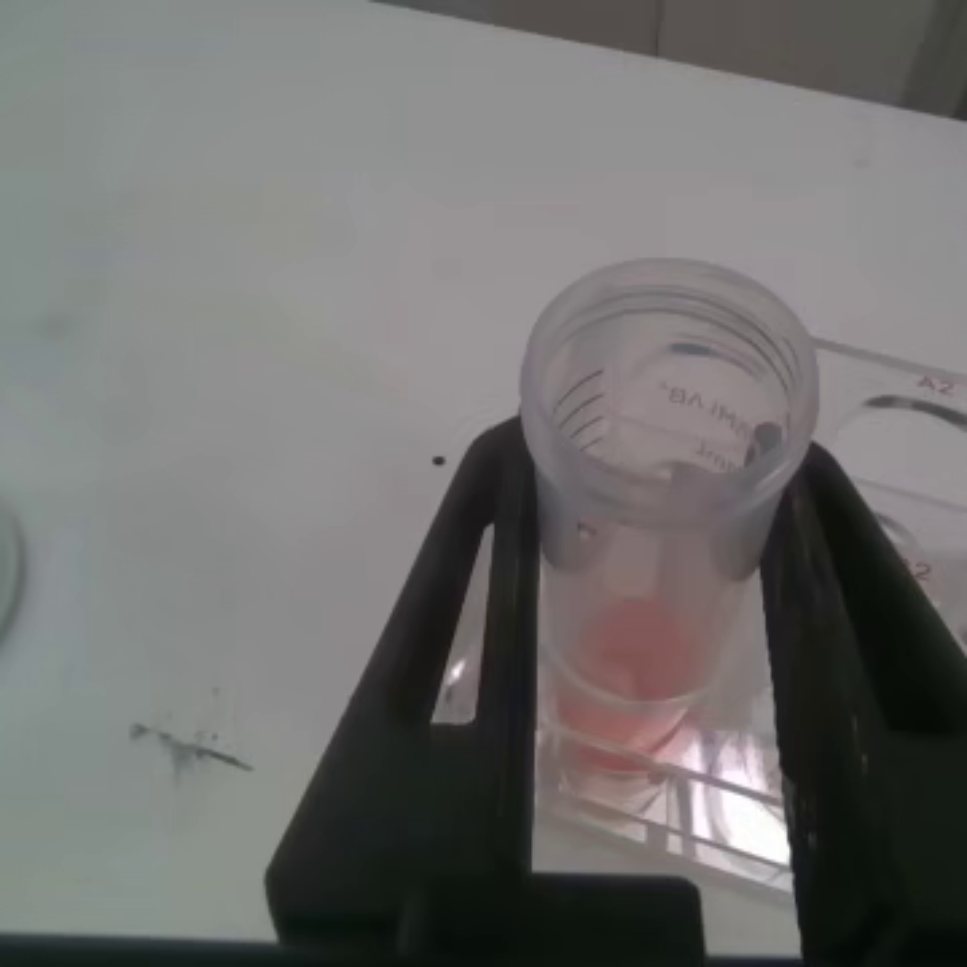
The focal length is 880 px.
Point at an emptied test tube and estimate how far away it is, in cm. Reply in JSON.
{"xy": [672, 366], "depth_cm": 12.5}
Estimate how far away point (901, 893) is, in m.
0.064
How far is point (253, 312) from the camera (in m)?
0.236
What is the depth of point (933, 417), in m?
0.224
